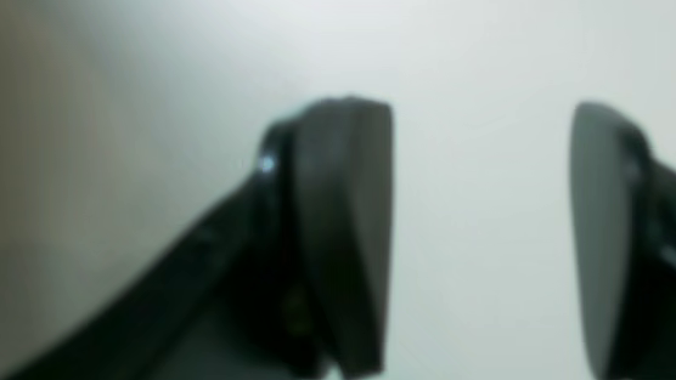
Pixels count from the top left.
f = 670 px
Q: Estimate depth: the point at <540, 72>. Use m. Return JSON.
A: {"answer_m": 0.182}
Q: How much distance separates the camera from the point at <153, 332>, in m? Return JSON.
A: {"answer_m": 0.073}
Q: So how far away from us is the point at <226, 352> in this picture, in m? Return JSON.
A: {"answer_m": 0.082}
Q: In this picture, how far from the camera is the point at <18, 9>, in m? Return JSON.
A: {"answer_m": 0.205}
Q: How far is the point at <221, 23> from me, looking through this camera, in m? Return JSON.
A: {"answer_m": 0.197}
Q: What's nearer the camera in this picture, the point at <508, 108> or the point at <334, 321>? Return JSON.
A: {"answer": "point at <334, 321>"}
